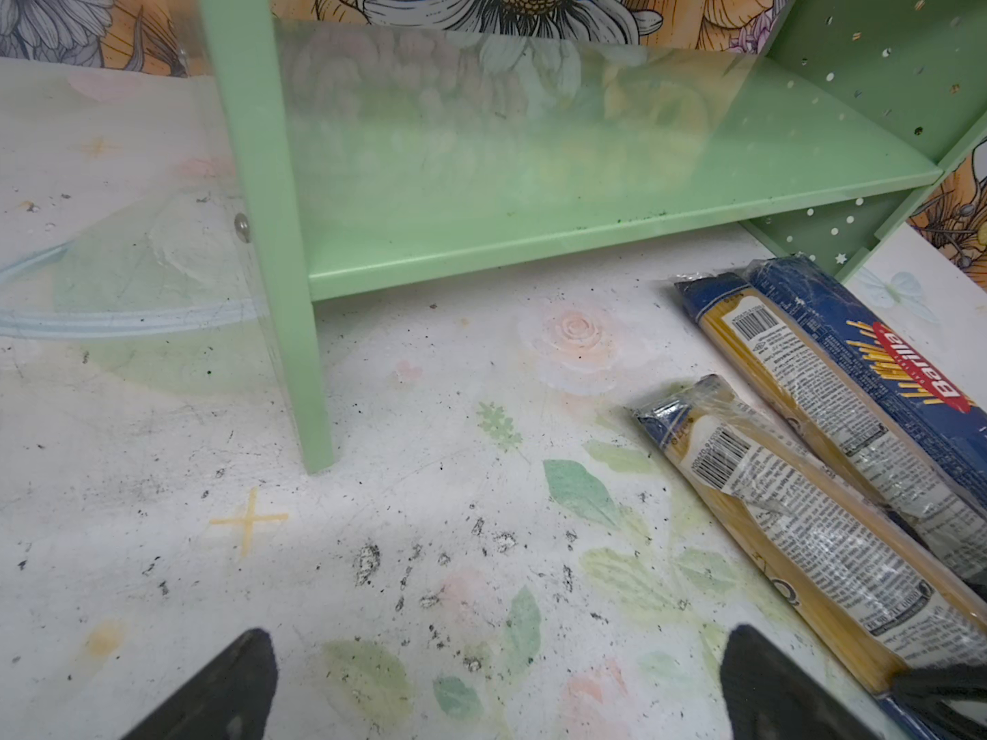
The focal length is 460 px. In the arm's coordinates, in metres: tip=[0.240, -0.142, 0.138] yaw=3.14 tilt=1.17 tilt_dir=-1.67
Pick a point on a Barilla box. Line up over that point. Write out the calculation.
Barilla box: pixel (948, 424)
Going straight down, the gripper lands at: (430, 733)
Error right in the image ≈ 0.346 m
Error up in the image ≈ 0.167 m
Image right, in the arm's axes = (cos(yaw), sin(yaw)) = (cos(3.14), sin(3.14)) = (-1.000, 0.002)
Image up, in the arm's axes = (-sin(yaw), cos(yaw)) = (-0.002, -1.000)
Move = error right · image right + error up · image up = 0.346 · (-1.000, 0.002) + 0.167 · (-0.002, -1.000) = (-0.346, -0.166) m
New position = tip + move = (0.240, -0.142) + (-0.346, -0.166) = (-0.106, -0.308) m
Distance to move = √((-0.346)² + (-0.166)²) = 0.384 m
Lined up already (within 0.02 m)? 0.384 ≥ 0.02, so no
